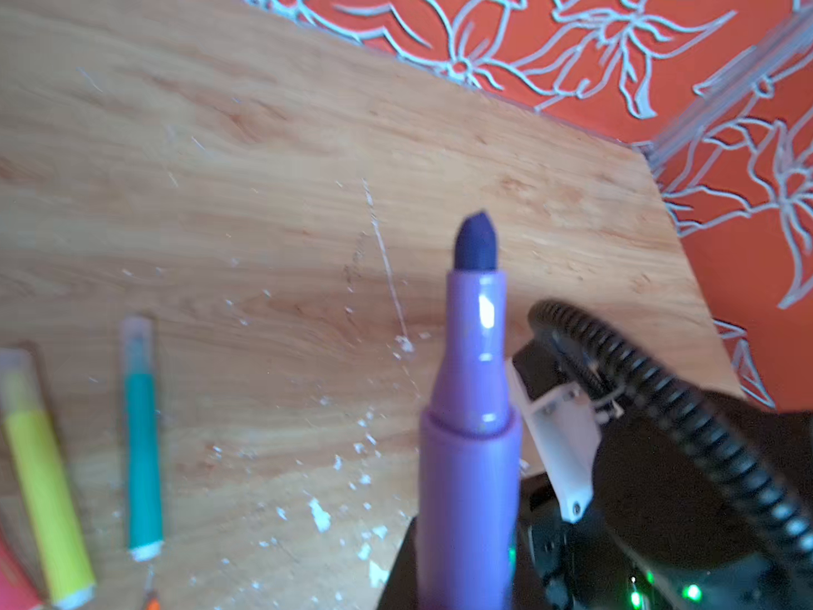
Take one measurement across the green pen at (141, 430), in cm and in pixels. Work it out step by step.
Real size ≈ 13.9 cm
Edge pixels: (137, 315), (147, 560)
Apparent size = sqrt((147 - 137)^2 + (560 - 315)^2) = 245 px
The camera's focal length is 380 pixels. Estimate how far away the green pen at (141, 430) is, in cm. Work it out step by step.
Depth = focal length * real size / apparent size = 380 * 13.9 / 245 = 21.6 cm
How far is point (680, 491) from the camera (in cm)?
11.1
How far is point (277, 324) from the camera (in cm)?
29.2
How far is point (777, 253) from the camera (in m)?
0.611
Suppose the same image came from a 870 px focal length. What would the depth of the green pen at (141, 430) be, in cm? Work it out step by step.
Depth = focal length * real size / apparent size = 870 * 13.9 / 245 = 49.4 cm
